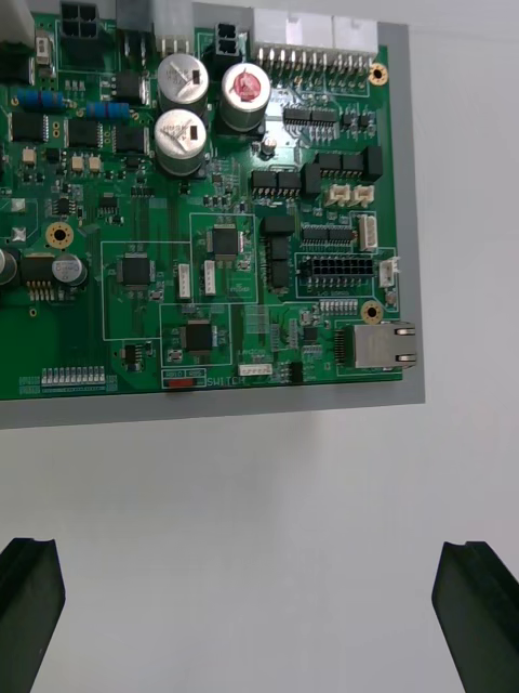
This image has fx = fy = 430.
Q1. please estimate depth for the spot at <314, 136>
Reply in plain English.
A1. Seen from the camera, the spot at <314, 136> lies at a depth of 17.3cm.

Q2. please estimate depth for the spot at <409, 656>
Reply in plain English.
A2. Seen from the camera, the spot at <409, 656> lies at a depth of 30.1cm.

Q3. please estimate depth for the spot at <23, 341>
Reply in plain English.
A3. Seen from the camera, the spot at <23, 341> lies at a depth of 15.3cm.

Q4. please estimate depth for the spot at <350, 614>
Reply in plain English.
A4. Seen from the camera, the spot at <350, 614> lies at a depth of 29.7cm.

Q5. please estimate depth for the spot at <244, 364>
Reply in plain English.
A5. Seen from the camera, the spot at <244, 364> lies at a depth of 16.7cm.

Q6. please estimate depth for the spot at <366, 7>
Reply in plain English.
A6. Seen from the camera, the spot at <366, 7> lies at a depth of 32.8cm.

